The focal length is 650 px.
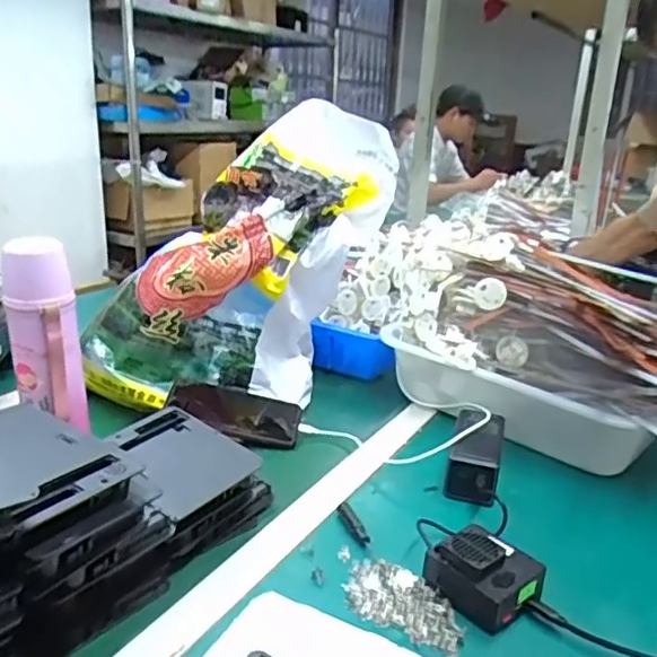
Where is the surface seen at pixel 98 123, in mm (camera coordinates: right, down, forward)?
(-779, -695, 2215)

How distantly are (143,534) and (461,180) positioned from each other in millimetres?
2278

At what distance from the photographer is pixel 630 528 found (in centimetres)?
66.0

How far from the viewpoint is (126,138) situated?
7.309ft

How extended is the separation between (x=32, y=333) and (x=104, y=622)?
0.29 meters

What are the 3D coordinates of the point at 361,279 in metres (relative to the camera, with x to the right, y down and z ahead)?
(0.053, -0.079, 1.047)

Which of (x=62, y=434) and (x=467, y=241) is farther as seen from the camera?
(x=467, y=241)

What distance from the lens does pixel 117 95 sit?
6.934ft

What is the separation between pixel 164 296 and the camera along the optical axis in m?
0.79

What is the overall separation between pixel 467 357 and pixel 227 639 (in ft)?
1.43

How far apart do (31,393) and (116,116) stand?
5.681 ft

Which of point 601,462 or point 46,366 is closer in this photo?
point 46,366

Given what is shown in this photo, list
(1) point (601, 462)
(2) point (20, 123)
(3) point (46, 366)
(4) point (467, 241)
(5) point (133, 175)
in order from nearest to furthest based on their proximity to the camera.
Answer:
1. (3) point (46, 366)
2. (1) point (601, 462)
3. (4) point (467, 241)
4. (2) point (20, 123)
5. (5) point (133, 175)

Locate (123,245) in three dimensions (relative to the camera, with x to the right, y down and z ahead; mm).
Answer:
(-756, -306, 2409)

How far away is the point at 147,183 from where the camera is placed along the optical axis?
2.43 m

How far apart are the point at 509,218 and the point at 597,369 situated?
1.37m

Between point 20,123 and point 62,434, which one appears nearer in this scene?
point 62,434

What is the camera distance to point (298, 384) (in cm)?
88.2

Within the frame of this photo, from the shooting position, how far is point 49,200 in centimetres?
219.1

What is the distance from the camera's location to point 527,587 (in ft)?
1.75

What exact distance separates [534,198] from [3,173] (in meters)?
1.93

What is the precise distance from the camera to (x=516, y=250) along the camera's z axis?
34.05 inches

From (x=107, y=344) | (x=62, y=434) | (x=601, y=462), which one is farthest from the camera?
(x=107, y=344)
